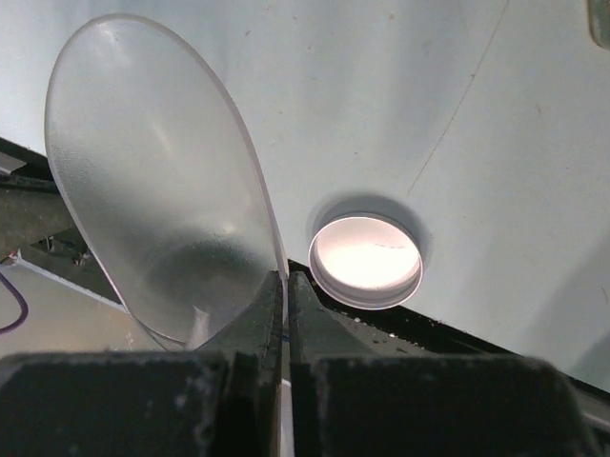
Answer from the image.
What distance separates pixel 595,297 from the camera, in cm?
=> Roughly 28.5 centimetres from the viewpoint.
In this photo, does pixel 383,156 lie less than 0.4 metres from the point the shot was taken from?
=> Yes.
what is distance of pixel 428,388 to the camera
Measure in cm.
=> Pixel 428,388 sits about 3.3 centimetres away.
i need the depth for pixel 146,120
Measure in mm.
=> 139 millimetres.
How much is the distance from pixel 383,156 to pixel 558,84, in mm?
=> Roughly 102 millimetres.
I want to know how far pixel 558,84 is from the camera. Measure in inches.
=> About 8.8 inches.
